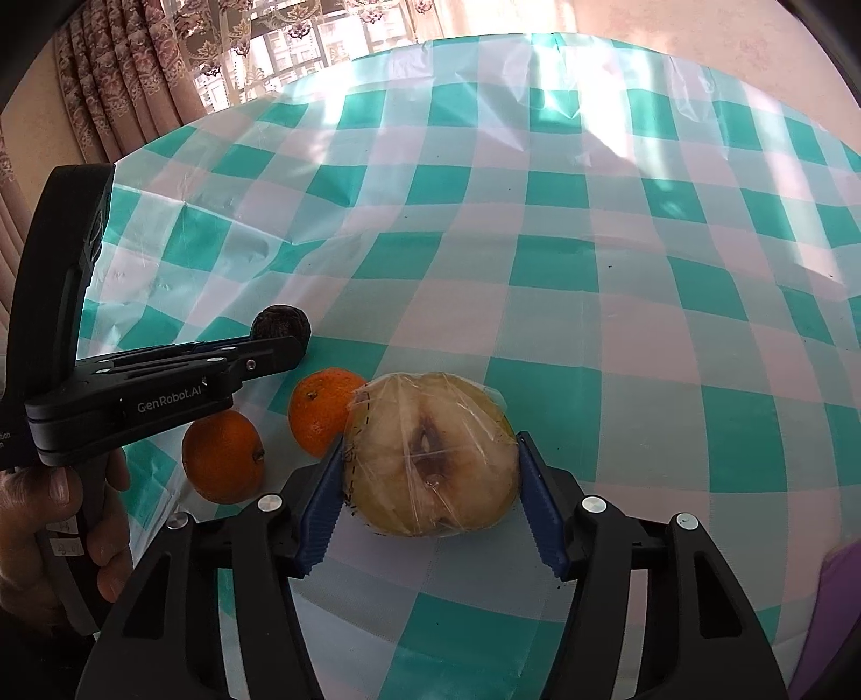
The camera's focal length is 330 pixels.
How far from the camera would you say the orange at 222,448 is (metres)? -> 0.117
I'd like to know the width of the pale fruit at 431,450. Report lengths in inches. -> 2.2
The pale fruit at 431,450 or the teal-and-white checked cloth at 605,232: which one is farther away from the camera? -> teal-and-white checked cloth
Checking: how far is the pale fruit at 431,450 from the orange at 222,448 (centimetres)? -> 9.0
